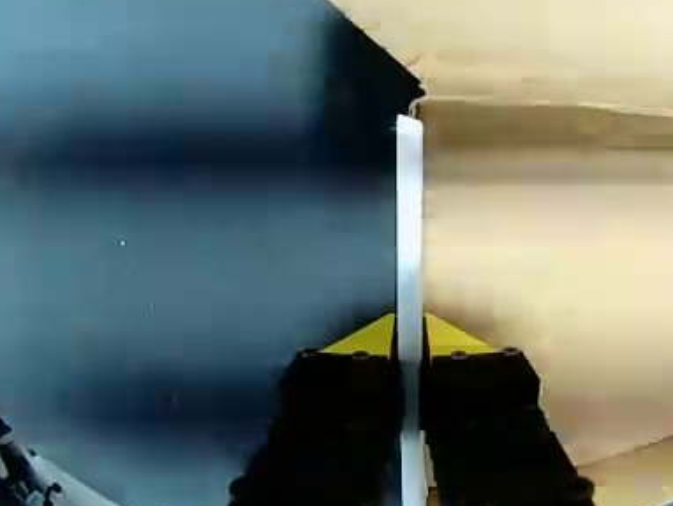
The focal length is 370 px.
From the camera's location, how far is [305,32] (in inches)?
4.30

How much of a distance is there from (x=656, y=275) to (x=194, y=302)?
0.546ft

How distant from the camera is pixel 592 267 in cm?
10.1

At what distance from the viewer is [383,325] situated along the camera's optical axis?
0.105 meters

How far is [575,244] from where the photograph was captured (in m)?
0.102

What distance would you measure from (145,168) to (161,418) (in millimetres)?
106

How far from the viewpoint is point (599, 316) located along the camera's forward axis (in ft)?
0.338

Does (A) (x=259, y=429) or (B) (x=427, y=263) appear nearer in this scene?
(B) (x=427, y=263)

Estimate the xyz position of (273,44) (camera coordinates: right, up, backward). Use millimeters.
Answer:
(-24, 69, -112)

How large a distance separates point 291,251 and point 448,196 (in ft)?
0.172

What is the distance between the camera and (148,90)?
0.122m

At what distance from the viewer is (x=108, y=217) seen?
0.133m

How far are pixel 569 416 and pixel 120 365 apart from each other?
0.184m

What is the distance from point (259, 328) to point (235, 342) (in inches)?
0.48

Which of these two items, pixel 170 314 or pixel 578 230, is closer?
pixel 578 230

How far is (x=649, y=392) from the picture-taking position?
103 mm

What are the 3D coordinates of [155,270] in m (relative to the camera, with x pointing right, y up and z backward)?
(-0.069, -0.009, -0.131)

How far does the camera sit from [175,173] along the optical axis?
0.408ft

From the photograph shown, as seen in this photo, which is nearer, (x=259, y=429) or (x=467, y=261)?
(x=467, y=261)

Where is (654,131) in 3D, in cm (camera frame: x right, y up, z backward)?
(10.8, 3.8, -8.8)

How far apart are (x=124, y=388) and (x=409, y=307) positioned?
137 millimetres
